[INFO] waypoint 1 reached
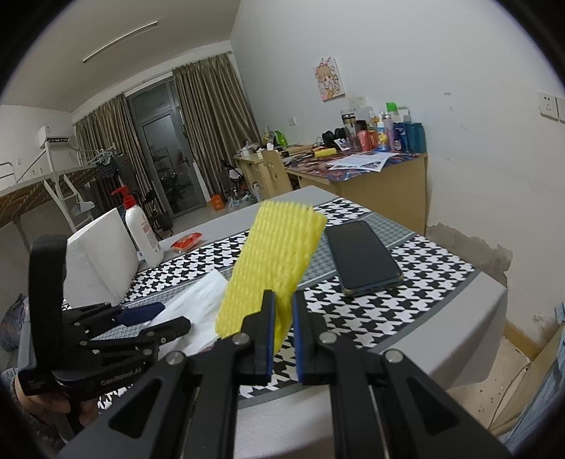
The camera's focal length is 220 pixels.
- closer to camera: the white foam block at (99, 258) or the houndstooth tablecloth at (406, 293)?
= houndstooth tablecloth
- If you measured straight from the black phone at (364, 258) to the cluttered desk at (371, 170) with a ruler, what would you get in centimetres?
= 54.2
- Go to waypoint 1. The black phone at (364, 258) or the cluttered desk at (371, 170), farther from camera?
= cluttered desk
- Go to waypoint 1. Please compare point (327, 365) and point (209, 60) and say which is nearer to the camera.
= point (327, 365)
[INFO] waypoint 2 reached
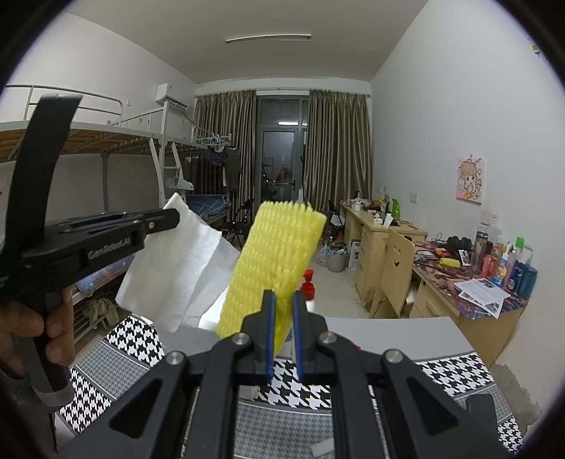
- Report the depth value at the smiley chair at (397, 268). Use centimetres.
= 109.3
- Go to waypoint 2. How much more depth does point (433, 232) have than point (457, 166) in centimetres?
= 40.0
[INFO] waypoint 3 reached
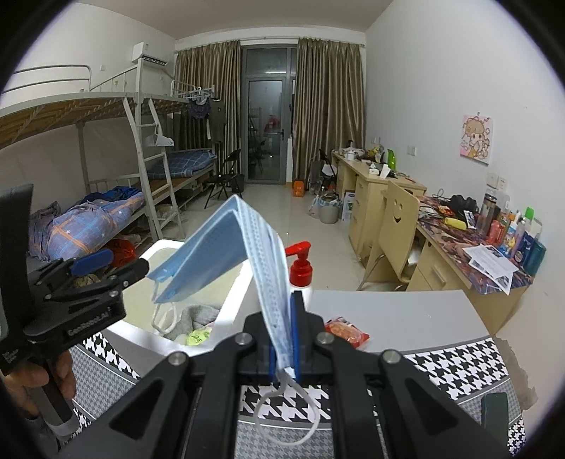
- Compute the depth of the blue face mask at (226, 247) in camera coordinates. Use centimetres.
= 13.5
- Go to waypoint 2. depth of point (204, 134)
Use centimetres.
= 358.7
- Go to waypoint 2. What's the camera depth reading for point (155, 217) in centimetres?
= 15.3
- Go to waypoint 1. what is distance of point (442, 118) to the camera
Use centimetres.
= 62.8
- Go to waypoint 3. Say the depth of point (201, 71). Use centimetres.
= 273.0
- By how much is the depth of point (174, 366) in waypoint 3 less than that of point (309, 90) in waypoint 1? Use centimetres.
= 144.1
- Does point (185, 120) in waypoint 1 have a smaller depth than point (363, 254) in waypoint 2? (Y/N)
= N
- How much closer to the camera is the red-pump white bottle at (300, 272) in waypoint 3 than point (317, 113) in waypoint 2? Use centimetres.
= 306.1
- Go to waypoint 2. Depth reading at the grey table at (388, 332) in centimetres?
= 47.3
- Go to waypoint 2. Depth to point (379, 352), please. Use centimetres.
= 40.9
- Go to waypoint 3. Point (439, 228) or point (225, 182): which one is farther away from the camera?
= point (225, 182)
